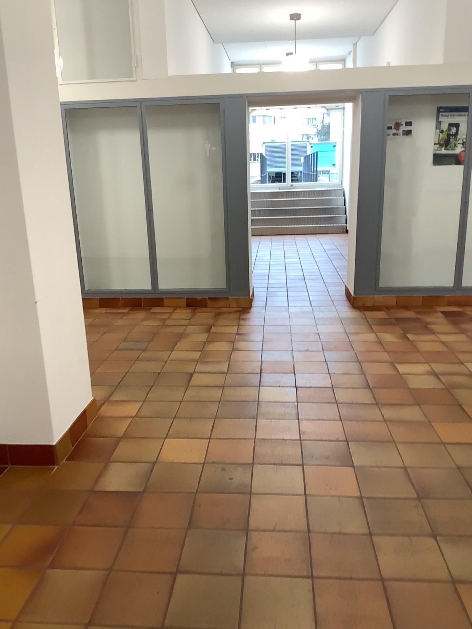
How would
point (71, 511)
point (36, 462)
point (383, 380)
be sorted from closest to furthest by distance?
point (71, 511) < point (36, 462) < point (383, 380)

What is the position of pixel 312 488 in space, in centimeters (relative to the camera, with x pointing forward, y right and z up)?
(245, 36, -85)

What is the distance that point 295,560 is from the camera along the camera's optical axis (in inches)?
79.1

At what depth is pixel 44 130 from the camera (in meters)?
2.57

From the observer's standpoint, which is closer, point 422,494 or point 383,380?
point 422,494

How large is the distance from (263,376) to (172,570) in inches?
77.3

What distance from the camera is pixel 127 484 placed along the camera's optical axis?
253cm

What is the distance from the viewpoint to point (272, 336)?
470cm

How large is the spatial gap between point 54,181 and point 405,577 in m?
2.39

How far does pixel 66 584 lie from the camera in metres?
1.92

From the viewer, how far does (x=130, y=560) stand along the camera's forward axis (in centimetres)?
204

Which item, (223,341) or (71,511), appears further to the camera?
(223,341)

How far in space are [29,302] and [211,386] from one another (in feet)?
5.06

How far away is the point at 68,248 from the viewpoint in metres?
2.84

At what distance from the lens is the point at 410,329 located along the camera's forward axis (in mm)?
4828

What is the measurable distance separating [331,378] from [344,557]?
1.81 m

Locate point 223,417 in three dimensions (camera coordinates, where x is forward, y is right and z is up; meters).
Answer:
(3.19, -0.07, -0.67)

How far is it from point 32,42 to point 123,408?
210 centimetres

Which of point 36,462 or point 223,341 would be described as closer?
point 36,462

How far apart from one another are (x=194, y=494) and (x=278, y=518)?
0.42 meters

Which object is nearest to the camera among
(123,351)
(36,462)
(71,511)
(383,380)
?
(71,511)

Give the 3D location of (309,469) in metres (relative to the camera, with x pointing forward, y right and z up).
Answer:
(2.62, 0.37, -0.81)

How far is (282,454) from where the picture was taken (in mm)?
2758
